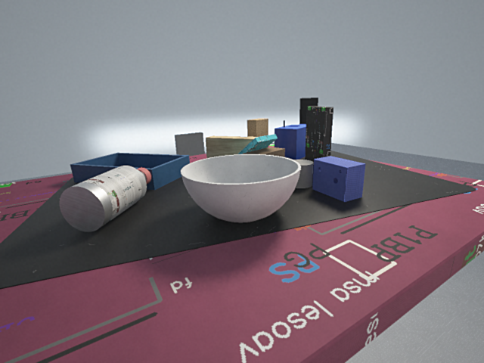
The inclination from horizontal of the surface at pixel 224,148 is 90 deg.
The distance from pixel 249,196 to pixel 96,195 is 17.9 cm.
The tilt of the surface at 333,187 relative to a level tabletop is 90 deg.
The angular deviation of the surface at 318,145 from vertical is 0 deg.
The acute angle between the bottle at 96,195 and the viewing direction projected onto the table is 9 deg.
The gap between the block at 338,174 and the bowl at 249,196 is 6.5 cm.
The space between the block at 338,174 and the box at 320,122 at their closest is 5.1 cm.
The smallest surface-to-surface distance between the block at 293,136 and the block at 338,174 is 19.5 cm.
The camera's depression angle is 17 deg.
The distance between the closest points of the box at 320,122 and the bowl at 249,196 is 13.5 cm.
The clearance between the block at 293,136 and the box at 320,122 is 4.3 cm.
